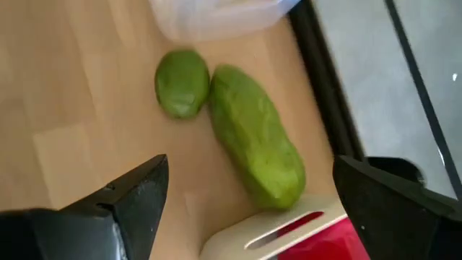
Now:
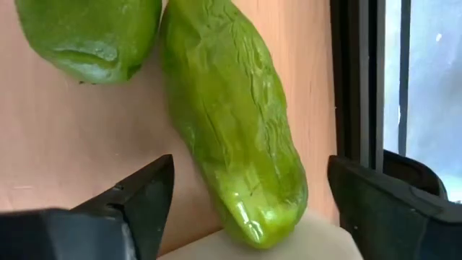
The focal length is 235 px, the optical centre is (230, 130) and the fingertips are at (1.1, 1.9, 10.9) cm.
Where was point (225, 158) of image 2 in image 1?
[249, 143]
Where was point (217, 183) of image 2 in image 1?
[247, 159]
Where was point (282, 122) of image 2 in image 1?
[277, 123]
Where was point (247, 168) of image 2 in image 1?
[261, 148]
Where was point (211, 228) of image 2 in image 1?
[248, 214]
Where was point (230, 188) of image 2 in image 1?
[254, 160]
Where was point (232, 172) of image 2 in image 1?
[254, 150]
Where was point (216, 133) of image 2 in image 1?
[242, 130]
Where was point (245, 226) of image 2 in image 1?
[266, 184]
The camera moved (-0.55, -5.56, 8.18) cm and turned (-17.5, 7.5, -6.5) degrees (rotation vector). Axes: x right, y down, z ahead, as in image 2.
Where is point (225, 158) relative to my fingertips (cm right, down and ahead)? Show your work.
Same point in image 1: (249, 143)
Lens distortion: small
Corrected for the turn = (249, 143) rotated by (17.5, -7.5, 6.5) degrees = (221, 70)
Shift in y = 70 - 158 = -88 px
Pixels from centre = 70 - 130 = -60 px
Depth = (focal length * move down - pixels from centre * move ahead) / shift = (235 * (-5.56) - (-60) * 8.18) / (-88) = (-1306.6 - (-490.8)) / (-88) = -815.8 / (-88) = 9.3 cm
Right of the camera = (x - centre x) * depth / focal length = (225 - 230) * 9.3 / 235 = -0.2 cm
Down from the camera = (y - centre y) * depth / focal length = (158 - 130) * 9.3 / 235 = 1.1 cm
From the fingertips = (right, down, depth) - fingertips = (-0.2, 1.1, 9.3) - (1.1, 1.9, 10.9) = (-1.3, -0.8, -1.6) cm
Would the fingertips close on that exact spot? maybe
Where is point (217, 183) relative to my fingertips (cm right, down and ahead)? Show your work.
Same point in image 1: (247, 159)
Lens distortion: small
Corrected for the turn = (247, 159) rotated by (17.5, -7.5, 6.5) degrees = (217, 87)
Shift in y = 87 - 183 = -96 px
Pixels from centre = 87 - 130 = -43 px
Depth = (focal length * move down - pixels from centre * move ahead) / shift = (235 * (-5.56) - (-43) * 8.18) / (-96) = (-1306.6 - (-351.74)) / (-96) = -954.86 / (-96) = 9.9 cm
Right of the camera = (x - centre x) * depth / focal length = (217 - 230) * 9.9 / 235 = -0.5 cm
Down from the camera = (y - centre y) * depth / focal length = (183 - 130) * 9.9 / 235 = 2.2 cm
From the fingertips = (right, down, depth) - fingertips = (-0.5, 2.2, 9.9) - (1.1, 1.9, 10.9) = (-1.6, 0.3, -1.0) cm
Would the fingertips close on that exact spot? yes
